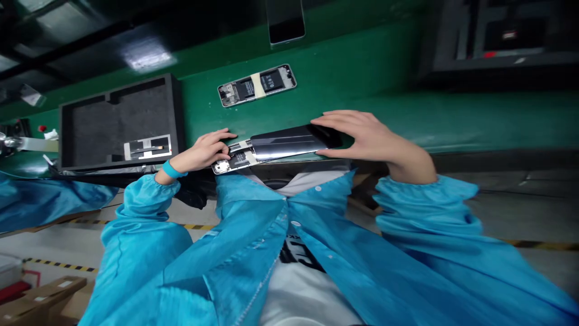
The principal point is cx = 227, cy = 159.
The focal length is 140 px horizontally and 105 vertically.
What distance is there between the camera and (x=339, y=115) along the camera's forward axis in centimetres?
25.5

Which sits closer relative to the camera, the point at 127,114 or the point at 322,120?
the point at 322,120

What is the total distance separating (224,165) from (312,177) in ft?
1.19

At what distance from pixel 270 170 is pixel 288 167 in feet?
0.41

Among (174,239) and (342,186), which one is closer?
(174,239)

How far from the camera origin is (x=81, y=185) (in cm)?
74.1

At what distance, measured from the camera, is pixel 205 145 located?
28.7 centimetres

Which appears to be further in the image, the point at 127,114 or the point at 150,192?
the point at 127,114

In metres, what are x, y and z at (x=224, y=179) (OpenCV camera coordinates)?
(-0.012, 0.107, 0.564)

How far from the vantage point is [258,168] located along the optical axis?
100.1cm

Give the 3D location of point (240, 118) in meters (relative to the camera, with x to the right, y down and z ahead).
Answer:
(0.031, -0.131, 0.336)

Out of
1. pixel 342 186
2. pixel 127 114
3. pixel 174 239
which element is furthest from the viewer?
pixel 342 186

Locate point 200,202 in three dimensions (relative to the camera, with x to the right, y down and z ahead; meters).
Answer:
(-0.108, 0.229, 0.563)

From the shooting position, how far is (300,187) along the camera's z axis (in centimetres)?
47.7

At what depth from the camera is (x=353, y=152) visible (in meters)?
0.24

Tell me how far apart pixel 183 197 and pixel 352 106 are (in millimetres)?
566

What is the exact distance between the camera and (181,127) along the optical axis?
1.204ft

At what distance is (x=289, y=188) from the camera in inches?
19.94

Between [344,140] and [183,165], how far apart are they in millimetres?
322

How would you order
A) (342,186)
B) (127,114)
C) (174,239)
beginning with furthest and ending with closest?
(342,186)
(127,114)
(174,239)

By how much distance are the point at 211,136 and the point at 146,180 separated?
0.596ft

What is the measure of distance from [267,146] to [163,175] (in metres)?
1.17

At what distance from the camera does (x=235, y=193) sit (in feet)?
1.71
